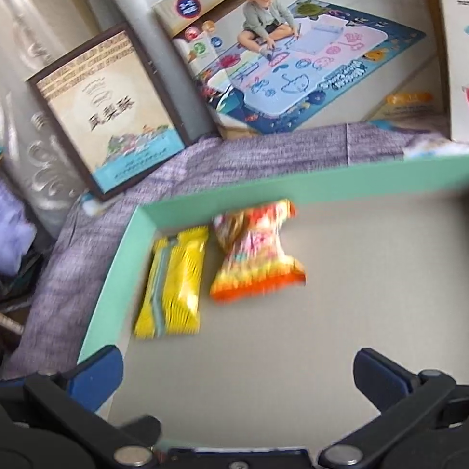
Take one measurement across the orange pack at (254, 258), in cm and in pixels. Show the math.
Actual span ≈ 7.7 cm
Endpoints: (243, 209), (262, 293)
Apparent span = sqrt((262 - 243)^2 + (293 - 209)^2) = 86 px
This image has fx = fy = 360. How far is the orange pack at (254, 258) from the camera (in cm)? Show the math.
Distance = focal length * actual span / apparent span = 360 * 7.7 / 86 = 32.2 cm
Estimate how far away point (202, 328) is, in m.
0.324
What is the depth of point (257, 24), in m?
0.347
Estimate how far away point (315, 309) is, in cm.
29.1
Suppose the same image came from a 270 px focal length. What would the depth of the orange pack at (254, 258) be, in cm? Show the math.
Distance = focal length * actual span / apparent span = 270 * 7.7 / 86 = 24.2 cm
